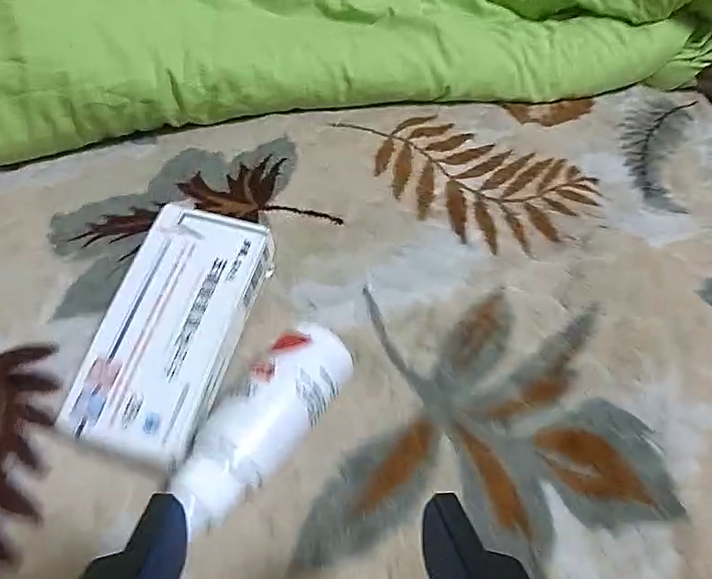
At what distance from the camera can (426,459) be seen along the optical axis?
0.198m

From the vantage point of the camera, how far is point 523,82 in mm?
427

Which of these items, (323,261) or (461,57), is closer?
(323,261)

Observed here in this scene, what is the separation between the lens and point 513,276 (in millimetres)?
276

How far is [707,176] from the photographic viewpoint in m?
0.398

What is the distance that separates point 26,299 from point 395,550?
204mm

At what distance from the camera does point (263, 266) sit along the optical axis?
23.8 centimetres

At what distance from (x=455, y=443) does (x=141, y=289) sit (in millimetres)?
139

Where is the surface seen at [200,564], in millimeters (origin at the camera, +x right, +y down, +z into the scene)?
(-50, 89, 162)

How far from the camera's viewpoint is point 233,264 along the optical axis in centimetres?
22.7

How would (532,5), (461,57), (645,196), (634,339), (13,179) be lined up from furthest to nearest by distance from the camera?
1. (532,5)
2. (461,57)
3. (645,196)
4. (13,179)
5. (634,339)

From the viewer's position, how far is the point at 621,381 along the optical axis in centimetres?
22.8

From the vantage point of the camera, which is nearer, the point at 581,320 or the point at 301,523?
the point at 301,523

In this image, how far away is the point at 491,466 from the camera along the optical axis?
199 mm

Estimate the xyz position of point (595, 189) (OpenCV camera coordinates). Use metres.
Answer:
(0.149, -0.065, 0.322)

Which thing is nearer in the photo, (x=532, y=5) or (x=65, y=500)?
(x=65, y=500)

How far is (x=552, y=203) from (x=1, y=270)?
30.5 cm

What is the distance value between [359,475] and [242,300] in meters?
0.083

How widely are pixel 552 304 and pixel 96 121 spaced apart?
29.5 cm

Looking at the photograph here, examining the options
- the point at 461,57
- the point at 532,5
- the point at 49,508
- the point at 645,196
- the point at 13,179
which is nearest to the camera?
the point at 49,508

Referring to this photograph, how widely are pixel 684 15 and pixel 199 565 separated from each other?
67.9cm

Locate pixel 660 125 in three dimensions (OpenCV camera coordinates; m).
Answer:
(0.288, -0.161, 0.456)

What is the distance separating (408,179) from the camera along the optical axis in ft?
1.081
